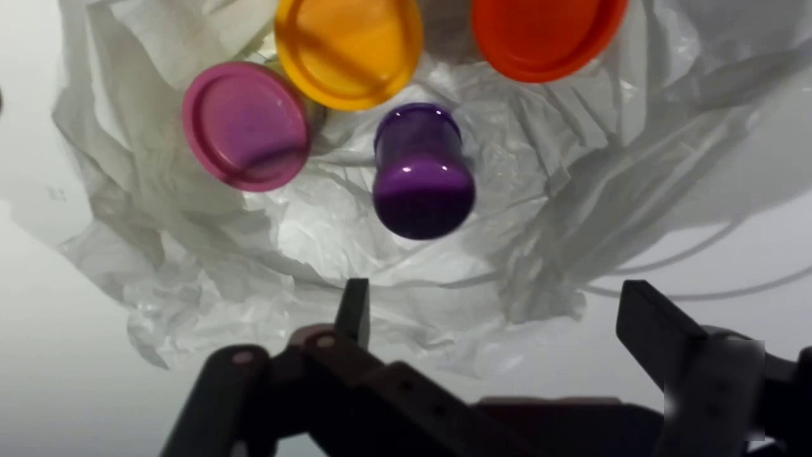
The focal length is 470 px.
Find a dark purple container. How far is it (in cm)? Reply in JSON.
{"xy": [424, 191], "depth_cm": 18.6}
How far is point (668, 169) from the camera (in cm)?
23.4
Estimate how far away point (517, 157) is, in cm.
24.6
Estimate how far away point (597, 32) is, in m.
0.156
